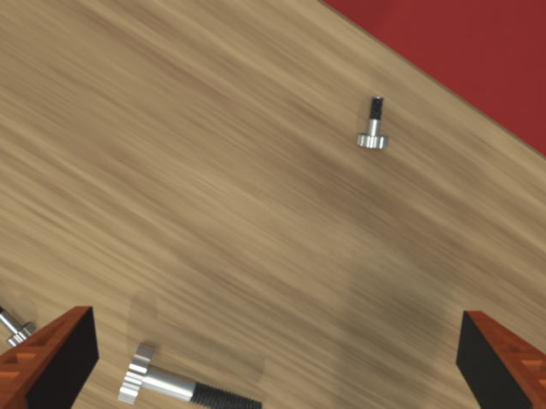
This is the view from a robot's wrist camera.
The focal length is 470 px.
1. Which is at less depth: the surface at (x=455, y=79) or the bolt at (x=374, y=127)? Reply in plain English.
When the surface at (x=455, y=79) and the bolt at (x=374, y=127) are compared by distance to the camera, the closer is the bolt at (x=374, y=127).
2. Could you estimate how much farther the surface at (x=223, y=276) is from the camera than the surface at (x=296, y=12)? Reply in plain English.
The range offset of the surface at (x=223, y=276) beyond the surface at (x=296, y=12) is 4.7 cm.
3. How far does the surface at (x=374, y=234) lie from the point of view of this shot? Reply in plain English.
The depth of the surface at (x=374, y=234) is 31.4 cm.
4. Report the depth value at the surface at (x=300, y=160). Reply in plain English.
The estimated depth of the surface at (x=300, y=160) from the camera is 29.9 cm.
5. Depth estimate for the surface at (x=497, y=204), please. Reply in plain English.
The surface at (x=497, y=204) has a depth from the camera of 30.8 cm.
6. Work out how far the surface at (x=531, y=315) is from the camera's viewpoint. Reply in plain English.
The distance between the lens and the surface at (x=531, y=315) is 33.1 cm.
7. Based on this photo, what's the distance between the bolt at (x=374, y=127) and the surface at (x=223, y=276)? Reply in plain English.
From the bolt at (x=374, y=127) to the surface at (x=223, y=276) it is 14.0 cm.
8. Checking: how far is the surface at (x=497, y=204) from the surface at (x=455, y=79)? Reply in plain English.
A straight line from the surface at (x=497, y=204) to the surface at (x=455, y=79) would be 91.2 cm long.
